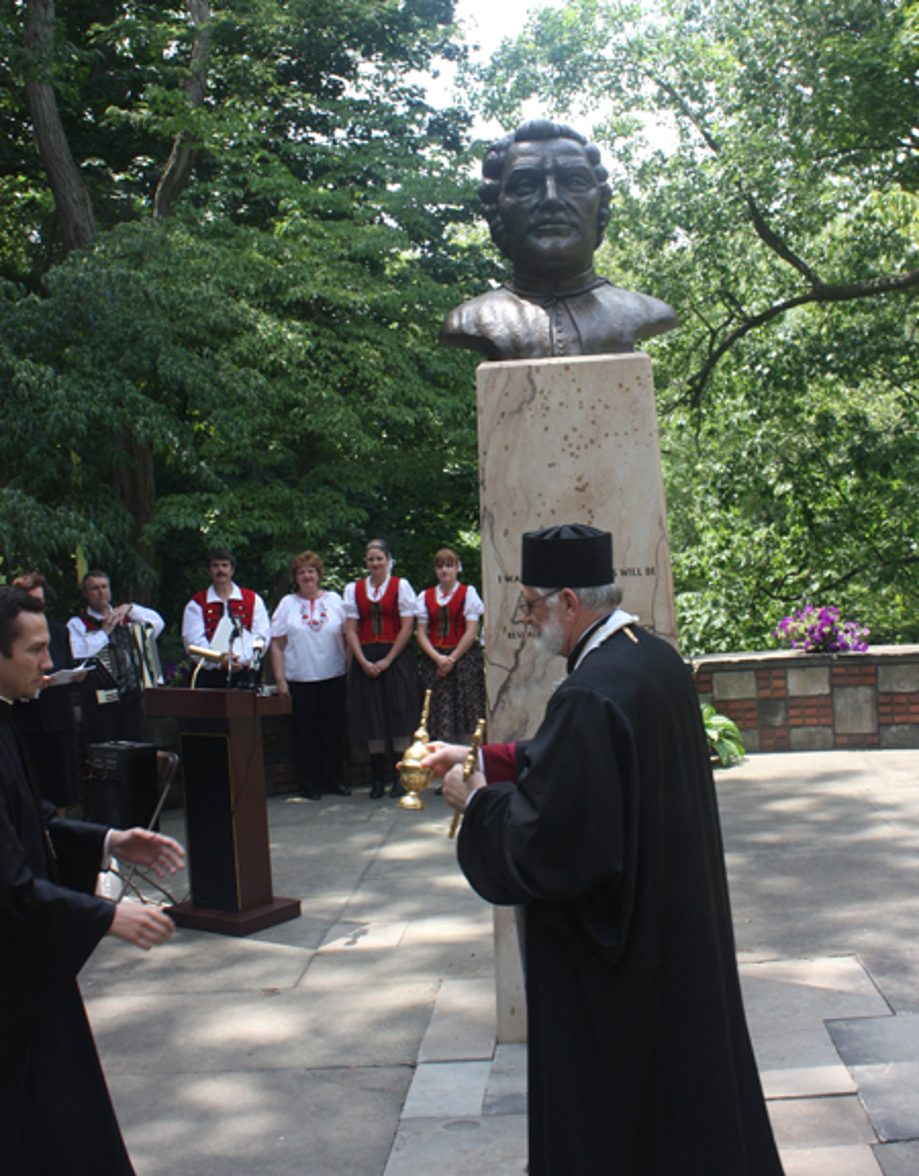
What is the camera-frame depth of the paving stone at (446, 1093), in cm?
384.6
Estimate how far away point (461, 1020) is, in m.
4.383
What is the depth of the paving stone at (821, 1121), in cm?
345.3
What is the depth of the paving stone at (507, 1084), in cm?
388.3
